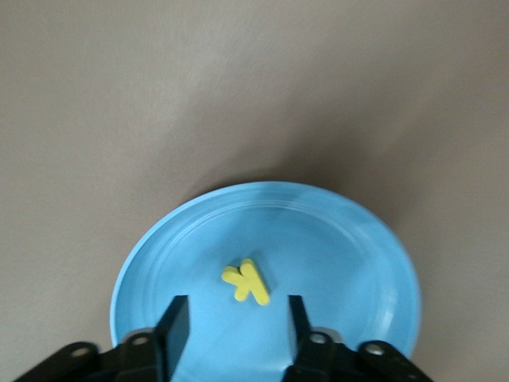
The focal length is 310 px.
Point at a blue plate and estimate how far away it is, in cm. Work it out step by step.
Pixel: (319, 247)
Edge pixels: (116, 281), (417, 281)
Apparent size = 417 - 116 = 301 px
Real size ≈ 18.3 cm
Distance from the camera = focal length × real size / apparent size = 310 × 18.3 / 301 = 18.8 cm
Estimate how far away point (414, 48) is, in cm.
18.1
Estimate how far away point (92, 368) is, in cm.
10.3
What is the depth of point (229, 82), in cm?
18.1
